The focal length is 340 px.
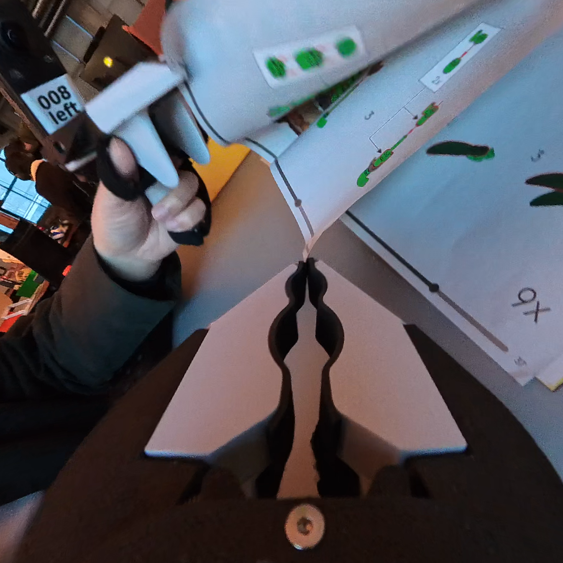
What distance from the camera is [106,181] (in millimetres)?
230

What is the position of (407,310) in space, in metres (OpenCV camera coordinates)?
(0.065, 0.015, 0.165)

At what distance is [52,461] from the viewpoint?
0.36 meters

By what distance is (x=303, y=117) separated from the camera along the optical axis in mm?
191

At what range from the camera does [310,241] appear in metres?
0.17

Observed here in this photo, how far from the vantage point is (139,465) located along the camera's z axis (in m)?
0.06

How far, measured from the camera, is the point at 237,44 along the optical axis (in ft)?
0.48

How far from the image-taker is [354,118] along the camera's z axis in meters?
0.17

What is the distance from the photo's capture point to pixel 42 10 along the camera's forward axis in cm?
544.8

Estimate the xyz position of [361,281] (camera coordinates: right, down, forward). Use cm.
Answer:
(5.0, 0.0, 19.9)

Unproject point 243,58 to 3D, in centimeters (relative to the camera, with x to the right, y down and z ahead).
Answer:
(-1.5, -9.7, 15.2)

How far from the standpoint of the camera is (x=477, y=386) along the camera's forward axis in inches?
2.86
